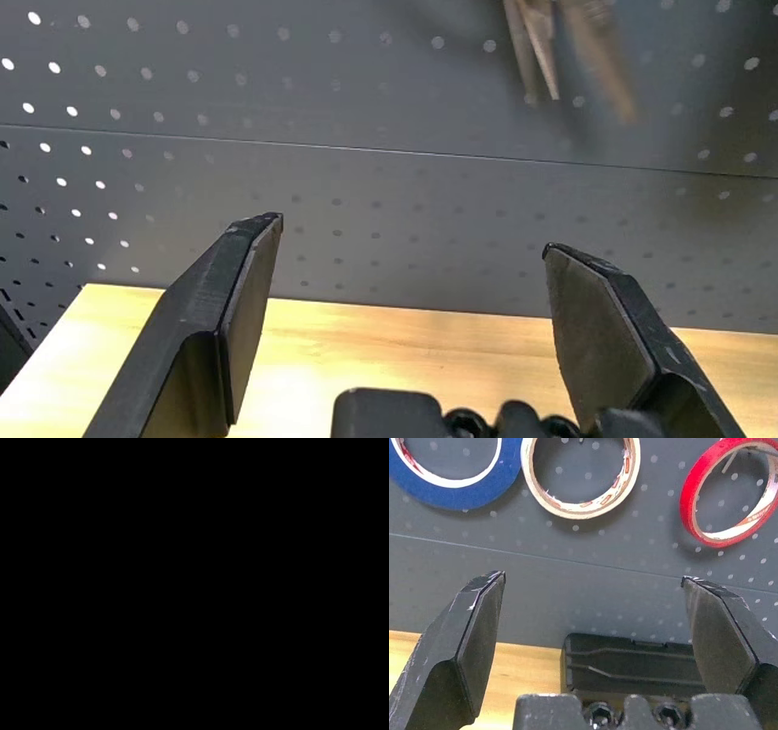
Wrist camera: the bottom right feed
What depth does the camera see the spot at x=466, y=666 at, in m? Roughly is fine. 0.08 meters
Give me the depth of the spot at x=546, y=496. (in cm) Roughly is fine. 23 centimeters
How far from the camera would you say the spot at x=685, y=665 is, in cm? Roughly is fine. 35 centimeters
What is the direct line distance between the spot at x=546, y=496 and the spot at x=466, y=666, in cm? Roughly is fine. 17 centimeters
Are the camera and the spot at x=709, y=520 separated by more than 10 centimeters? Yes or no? yes
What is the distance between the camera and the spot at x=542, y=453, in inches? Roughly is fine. 9 inches
